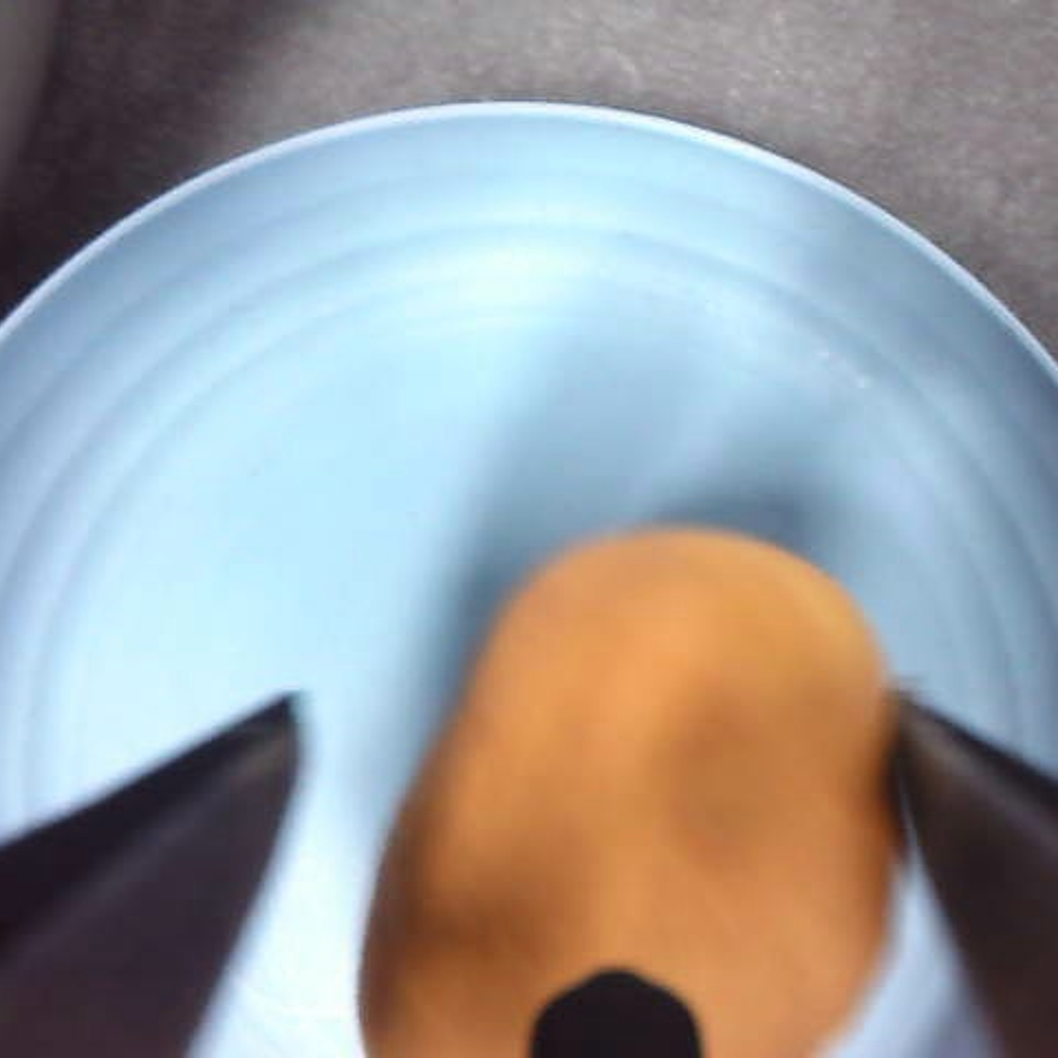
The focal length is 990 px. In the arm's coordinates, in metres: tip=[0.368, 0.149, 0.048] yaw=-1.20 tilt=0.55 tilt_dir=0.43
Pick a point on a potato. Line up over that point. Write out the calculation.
Potato: pixel (646, 772)
Going straight down, the gripper lands at: (598, 717)
Offset right in the picture ≈ 0.005 m
Offset up in the picture ≈ -0.005 m
Picture right, in the arm's axes = (cos(yaw), sin(yaw)) = (cos(-1.20), sin(-1.20)) = (0.362, -0.932)
Picture up, in the arm's axes = (-sin(yaw), cos(yaw)) = (0.932, 0.362)
Move = offset right × picture right + offset up × picture up = 0.005 × (0.362, -0.932) + (-0.005) × (0.932, 0.362) = (-0.003, -0.006) m
New position = tip + move = (0.368, 0.149) + (-0.003, -0.006) = (0.365, 0.143) m
Length of the move = √((-0.003)² + (-0.006)²) = 0.007 m
Already lined up (within 0.02 m)? 0.007 < 0.02, so yes
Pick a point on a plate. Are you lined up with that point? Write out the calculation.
Plate: pixel (426, 441)
Going straight down, the gripper lands at: (598, 717)
Offset right in the picture ≈ -0.031 m
Offset up in the picture ≈ 0.045 m
Picture right, in the arm's axes = (cos(yaw), sin(yaw)) = (cos(-1.20), sin(-1.20)) = (0.362, -0.932)
Picture up, in the arm's axes = (-sin(yaw), cos(yaw)) = (0.932, 0.362)
Move = offset right × picture right + offset up × picture up = -0.031 × (0.362, -0.932) + 0.045 × (0.932, 0.362) = (0.031, 0.045) m
New position = tip + move = (0.368, 0.149) + (0.031, 0.045) = (0.399, 0.194) m
Length of the move = √(0.031² + 0.045²) = 0.055 m
Lined up (within 0.02 m)? 0.055 ≥ 0.02, so no
